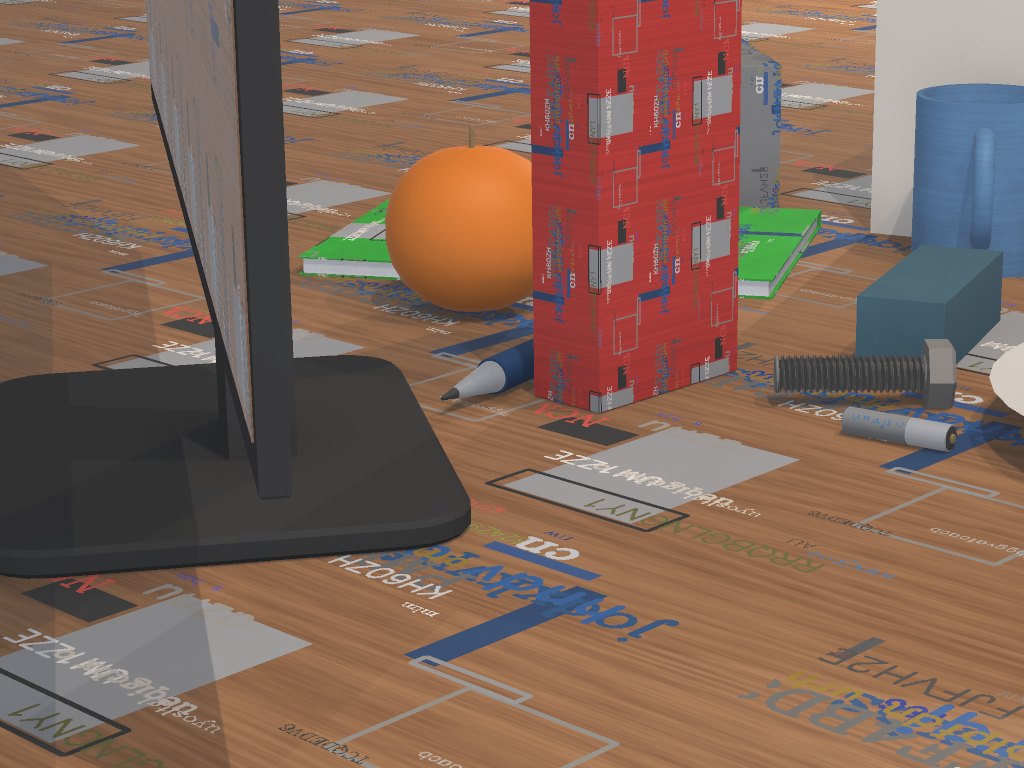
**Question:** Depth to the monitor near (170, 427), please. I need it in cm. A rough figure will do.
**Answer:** 89 cm

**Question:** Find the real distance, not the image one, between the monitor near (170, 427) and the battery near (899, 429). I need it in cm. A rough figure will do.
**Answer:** 28 cm

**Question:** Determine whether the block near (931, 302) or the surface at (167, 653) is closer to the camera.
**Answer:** the surface at (167, 653)

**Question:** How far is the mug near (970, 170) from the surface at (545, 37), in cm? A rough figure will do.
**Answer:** 31 cm

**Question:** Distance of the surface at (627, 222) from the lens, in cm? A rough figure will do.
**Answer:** 93 cm

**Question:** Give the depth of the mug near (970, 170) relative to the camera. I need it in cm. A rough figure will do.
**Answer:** 113 cm

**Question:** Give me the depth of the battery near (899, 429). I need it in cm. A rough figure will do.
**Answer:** 89 cm

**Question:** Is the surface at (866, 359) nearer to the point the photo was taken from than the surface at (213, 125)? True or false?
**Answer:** false

